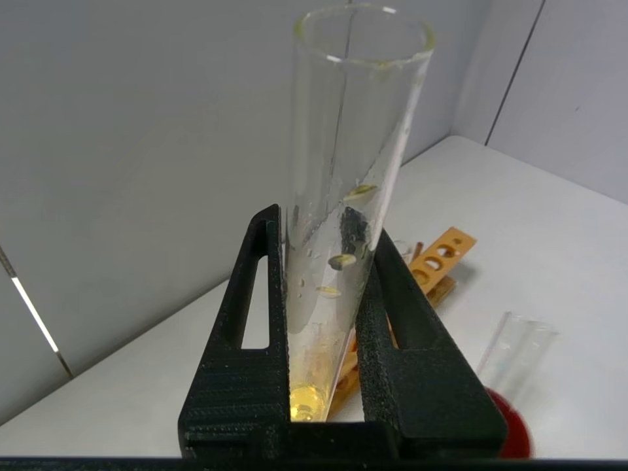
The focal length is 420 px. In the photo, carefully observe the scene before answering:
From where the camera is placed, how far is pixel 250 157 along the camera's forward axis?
1.575 ft

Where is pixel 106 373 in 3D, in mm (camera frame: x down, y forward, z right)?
(151, 442, -227)

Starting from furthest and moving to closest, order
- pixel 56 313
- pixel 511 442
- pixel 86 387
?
pixel 86 387 → pixel 56 313 → pixel 511 442

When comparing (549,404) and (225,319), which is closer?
(225,319)

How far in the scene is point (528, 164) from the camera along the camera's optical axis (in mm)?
811

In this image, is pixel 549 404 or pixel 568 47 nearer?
pixel 549 404

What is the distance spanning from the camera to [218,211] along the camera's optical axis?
0.483 m

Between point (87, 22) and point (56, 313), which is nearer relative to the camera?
point (87, 22)

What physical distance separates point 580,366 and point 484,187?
1.107ft

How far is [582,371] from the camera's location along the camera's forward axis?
1.628 ft

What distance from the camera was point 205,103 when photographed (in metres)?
0.396

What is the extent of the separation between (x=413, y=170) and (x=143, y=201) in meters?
0.516

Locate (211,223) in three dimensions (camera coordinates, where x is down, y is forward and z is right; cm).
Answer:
(-1.4, 48.6, -12.0)

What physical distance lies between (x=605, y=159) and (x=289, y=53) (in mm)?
575

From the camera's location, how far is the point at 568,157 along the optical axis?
76.0 centimetres

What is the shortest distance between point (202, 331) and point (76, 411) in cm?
15.2

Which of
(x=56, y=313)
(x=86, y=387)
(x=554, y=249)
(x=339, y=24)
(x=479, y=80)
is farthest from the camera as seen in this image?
(x=479, y=80)

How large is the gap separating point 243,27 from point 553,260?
20.56 inches

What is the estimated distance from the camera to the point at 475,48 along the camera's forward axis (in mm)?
765

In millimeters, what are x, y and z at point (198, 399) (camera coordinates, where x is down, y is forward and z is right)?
(28, 70, -20)

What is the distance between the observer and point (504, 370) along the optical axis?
35.9 cm

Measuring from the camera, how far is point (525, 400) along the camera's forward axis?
1.526ft

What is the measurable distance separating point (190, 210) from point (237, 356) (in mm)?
394
